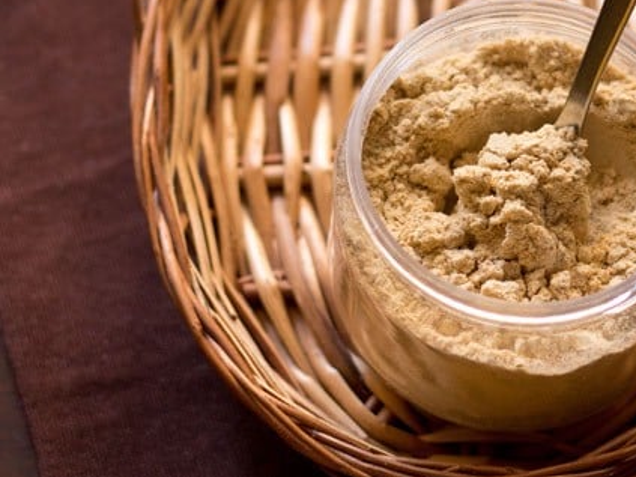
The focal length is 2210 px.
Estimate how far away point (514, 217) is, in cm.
50.3
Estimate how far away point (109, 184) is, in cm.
58.9
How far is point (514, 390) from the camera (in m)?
0.51
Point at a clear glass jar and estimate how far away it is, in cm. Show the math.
Position in the image: (498, 331)
Opposite edges: (507, 0), (507, 428)
Span in the image = 428 - 0 = 428 px
Real span ≈ 9.9 cm
Depth = focal length * real span / span in the image = 2210 * 9.9 / 428 = 51.1 cm
